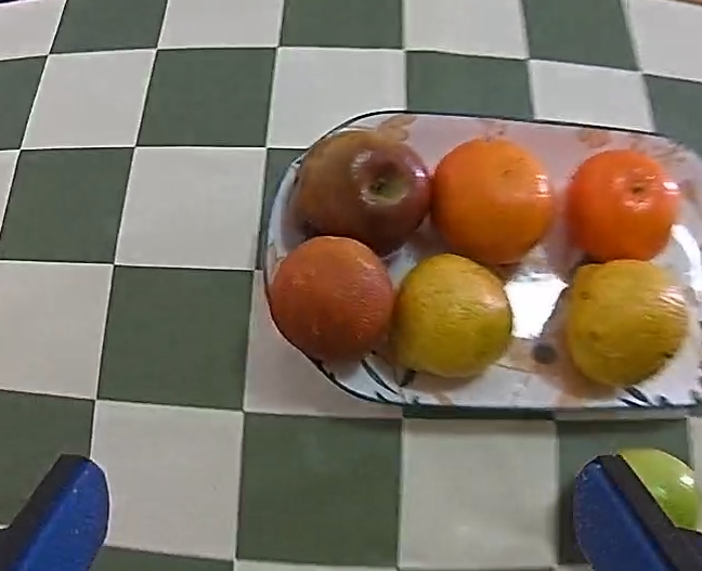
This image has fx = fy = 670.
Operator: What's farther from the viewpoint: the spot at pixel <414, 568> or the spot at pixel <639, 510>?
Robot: spot at pixel <414, 568>
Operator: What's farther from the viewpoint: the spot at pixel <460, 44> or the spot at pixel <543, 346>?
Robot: spot at pixel <460, 44>
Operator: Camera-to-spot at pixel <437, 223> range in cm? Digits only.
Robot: 32.2
